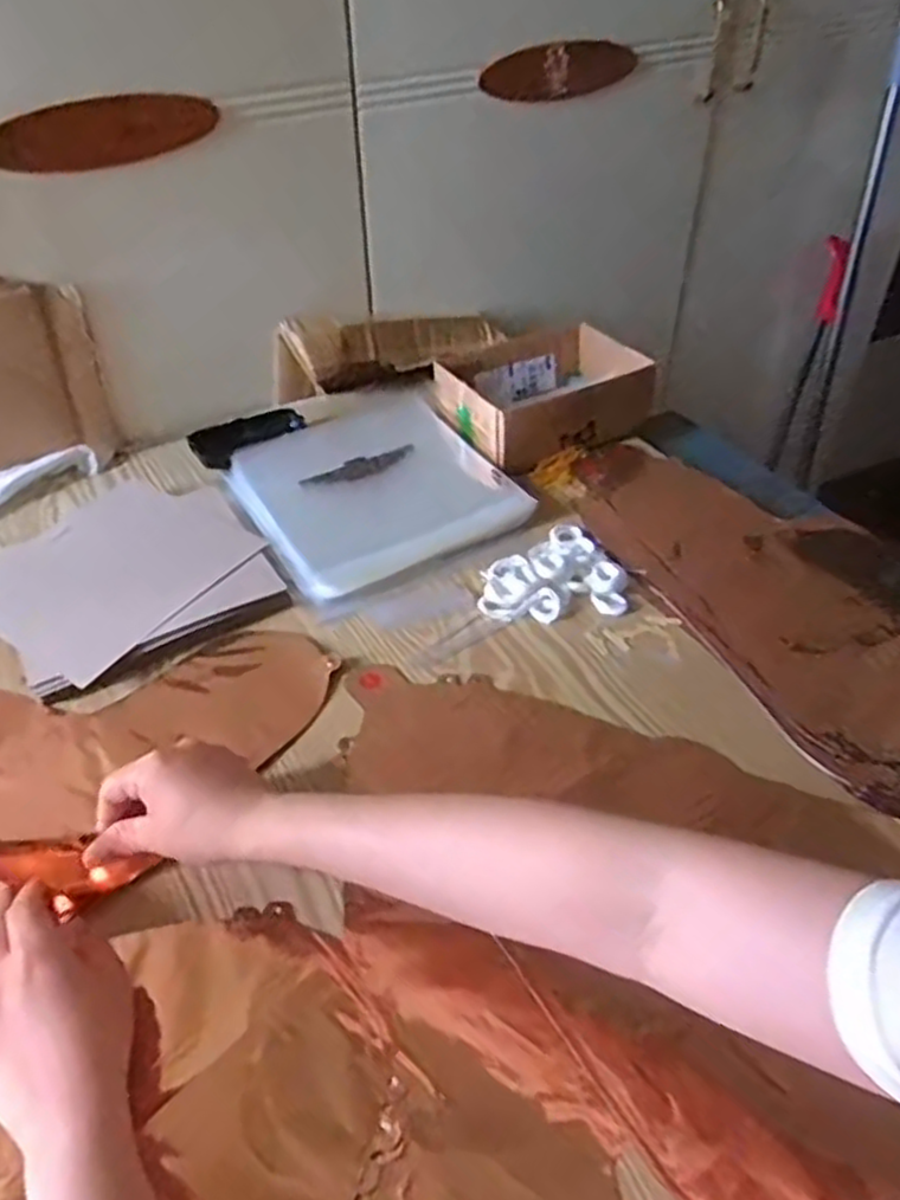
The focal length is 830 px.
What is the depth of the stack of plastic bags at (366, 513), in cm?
75.8
